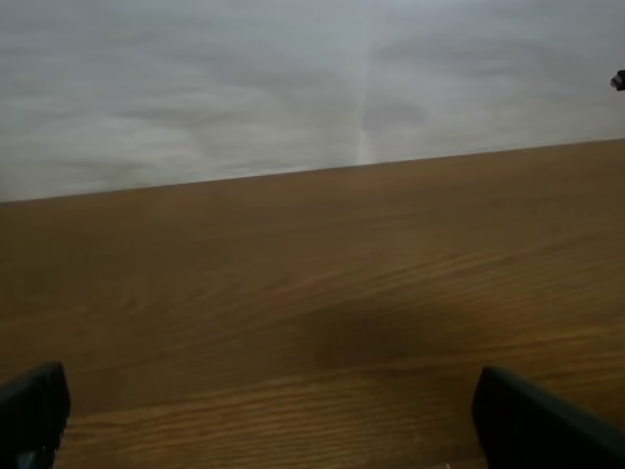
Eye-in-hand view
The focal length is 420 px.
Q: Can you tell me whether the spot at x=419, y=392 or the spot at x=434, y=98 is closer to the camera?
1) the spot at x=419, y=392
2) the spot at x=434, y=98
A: 1)
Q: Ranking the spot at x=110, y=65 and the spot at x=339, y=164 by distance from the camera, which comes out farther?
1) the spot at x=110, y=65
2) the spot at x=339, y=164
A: 2)
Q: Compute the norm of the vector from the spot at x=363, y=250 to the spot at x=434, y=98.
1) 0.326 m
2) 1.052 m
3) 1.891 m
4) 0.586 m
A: 1)
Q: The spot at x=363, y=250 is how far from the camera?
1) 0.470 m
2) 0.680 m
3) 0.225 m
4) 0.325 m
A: 1)
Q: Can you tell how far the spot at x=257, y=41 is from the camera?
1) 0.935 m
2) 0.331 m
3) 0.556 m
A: 3)
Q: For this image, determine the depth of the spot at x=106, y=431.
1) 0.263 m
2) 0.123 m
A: 1)
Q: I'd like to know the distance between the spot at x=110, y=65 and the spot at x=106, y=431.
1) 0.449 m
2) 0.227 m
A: 1)
